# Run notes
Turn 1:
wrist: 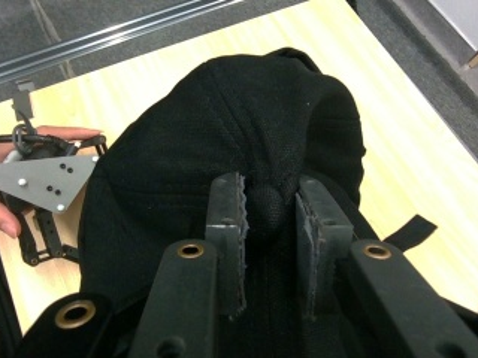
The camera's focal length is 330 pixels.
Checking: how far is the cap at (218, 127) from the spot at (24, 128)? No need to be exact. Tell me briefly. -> 25cm or so.
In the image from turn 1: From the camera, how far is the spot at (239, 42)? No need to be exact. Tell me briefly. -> Depth: 50cm.
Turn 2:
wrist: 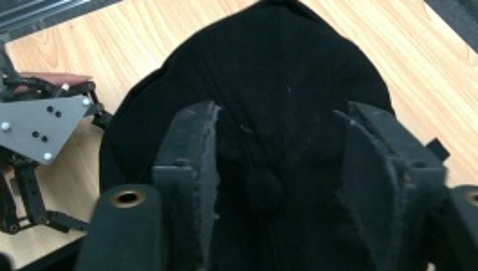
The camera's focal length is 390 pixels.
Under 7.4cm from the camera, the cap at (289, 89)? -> No
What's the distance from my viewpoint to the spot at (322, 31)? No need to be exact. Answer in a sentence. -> The spot at (322, 31) sits about 19cm away.
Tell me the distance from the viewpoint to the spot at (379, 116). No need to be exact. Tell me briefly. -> 9cm from the camera.
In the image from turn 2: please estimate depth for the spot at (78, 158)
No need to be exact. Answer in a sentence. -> Its depth is about 41cm.
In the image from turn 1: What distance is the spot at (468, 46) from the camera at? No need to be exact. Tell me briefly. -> About 129cm.
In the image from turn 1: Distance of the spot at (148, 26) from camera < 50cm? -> No
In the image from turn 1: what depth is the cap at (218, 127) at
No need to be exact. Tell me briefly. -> Depth: 12cm.
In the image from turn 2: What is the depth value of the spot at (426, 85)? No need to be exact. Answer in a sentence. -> It's 47cm away.
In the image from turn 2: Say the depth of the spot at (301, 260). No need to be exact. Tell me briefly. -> Looks like 15cm.
